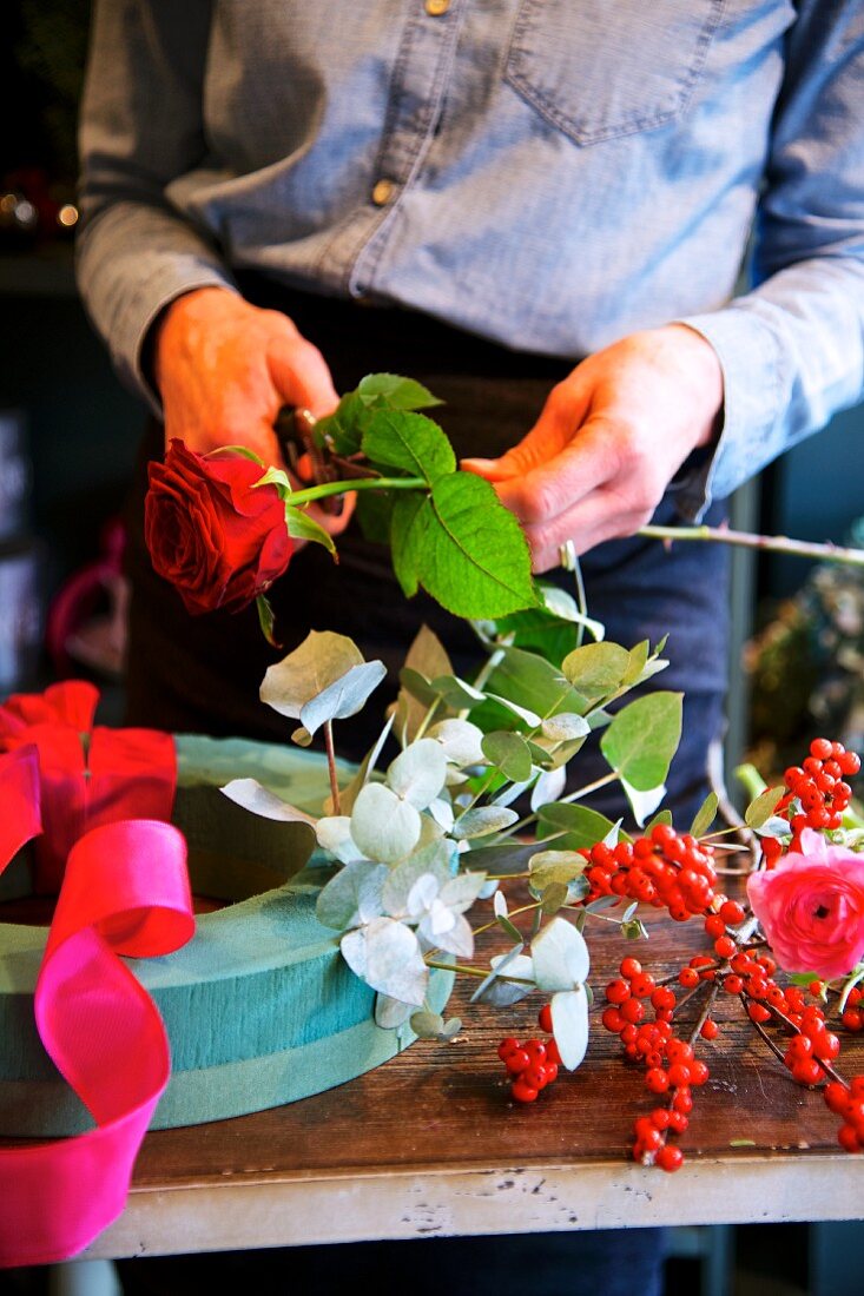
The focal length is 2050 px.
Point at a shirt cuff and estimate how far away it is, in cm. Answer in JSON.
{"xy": [739, 409], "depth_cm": 111.0}
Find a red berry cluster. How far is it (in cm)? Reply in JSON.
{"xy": [655, 1059], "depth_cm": 85.9}
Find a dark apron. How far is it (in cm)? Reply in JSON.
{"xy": [371, 593], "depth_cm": 119.5}
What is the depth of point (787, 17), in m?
1.176
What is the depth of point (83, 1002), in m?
0.822
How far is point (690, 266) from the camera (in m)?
1.210
